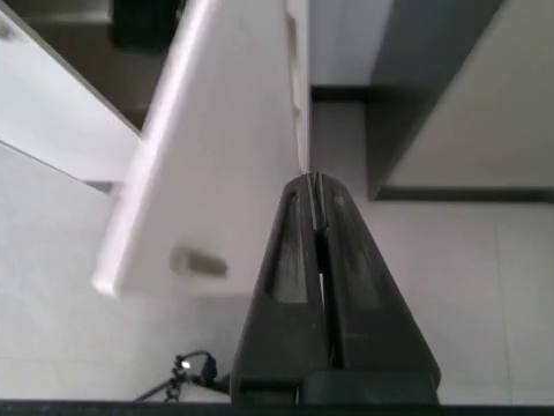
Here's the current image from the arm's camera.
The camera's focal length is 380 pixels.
the surface at (128, 117) distance from viewpoint - 27.0 inches
the surface at (64, 220) camera range - 41.3 inches
the surface at (32, 218) z-depth - 41.7 inches
camera range to the surface at (30, 212) - 41.9 inches
the surface at (444, 317) depth - 36.8 inches
distance from camera to the surface at (67, 251) - 40.6 inches
spatial distance the surface at (6, 279) to the surface at (64, 220) - 8.6 inches
spatial distance the surface at (67, 251) to the surface at (32, 218) - 5.6 inches
